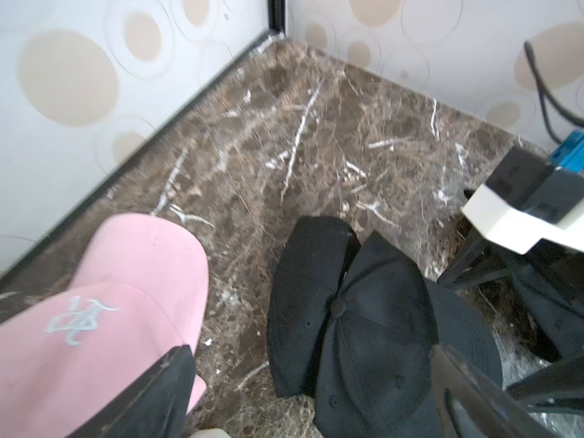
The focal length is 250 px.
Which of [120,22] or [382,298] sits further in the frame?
[120,22]

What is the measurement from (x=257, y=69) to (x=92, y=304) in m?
0.450

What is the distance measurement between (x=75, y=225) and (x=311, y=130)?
36.7 cm

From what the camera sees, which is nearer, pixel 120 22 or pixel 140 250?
pixel 140 250

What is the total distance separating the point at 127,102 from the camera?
393 millimetres

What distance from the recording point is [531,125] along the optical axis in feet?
1.542

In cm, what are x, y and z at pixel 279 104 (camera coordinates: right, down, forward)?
(-2.2, -19.8, 45.4)

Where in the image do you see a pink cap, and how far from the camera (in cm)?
(126,265), 28.4 cm

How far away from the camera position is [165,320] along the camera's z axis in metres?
0.272

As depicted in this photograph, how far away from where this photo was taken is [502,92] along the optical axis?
0.460 metres

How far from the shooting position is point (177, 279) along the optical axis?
0.295m

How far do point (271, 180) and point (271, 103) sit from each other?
16.0cm

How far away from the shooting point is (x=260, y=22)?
0.557 meters

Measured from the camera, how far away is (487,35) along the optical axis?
1.352 ft

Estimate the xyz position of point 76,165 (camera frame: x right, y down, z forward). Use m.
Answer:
(-0.302, -0.071, 0.371)

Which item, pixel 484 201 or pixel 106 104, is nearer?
pixel 484 201

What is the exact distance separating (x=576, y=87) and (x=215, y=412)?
0.728 m

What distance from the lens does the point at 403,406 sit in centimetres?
19.1
